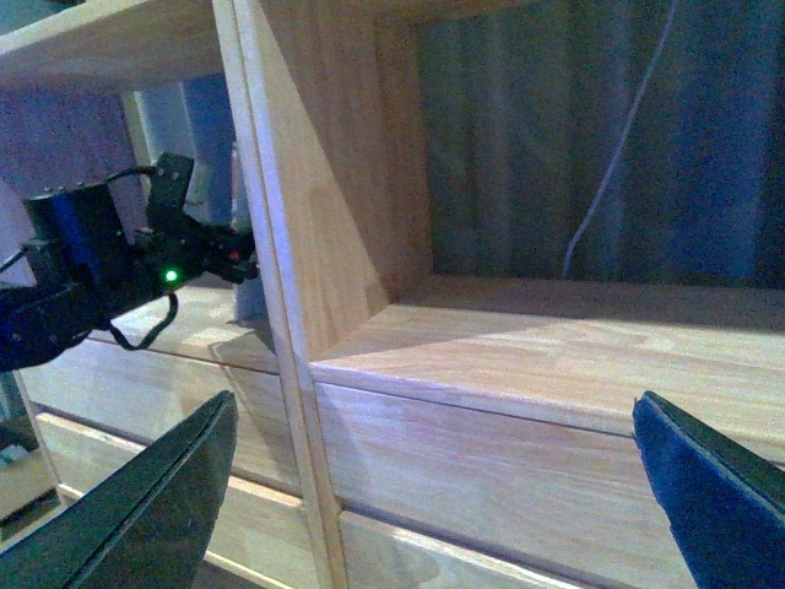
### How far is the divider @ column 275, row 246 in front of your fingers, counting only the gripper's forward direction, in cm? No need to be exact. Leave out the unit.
31

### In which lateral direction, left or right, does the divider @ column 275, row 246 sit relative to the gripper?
left

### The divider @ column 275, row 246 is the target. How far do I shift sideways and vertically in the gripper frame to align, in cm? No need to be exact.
left by 11; down by 10

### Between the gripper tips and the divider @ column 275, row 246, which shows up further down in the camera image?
the gripper tips

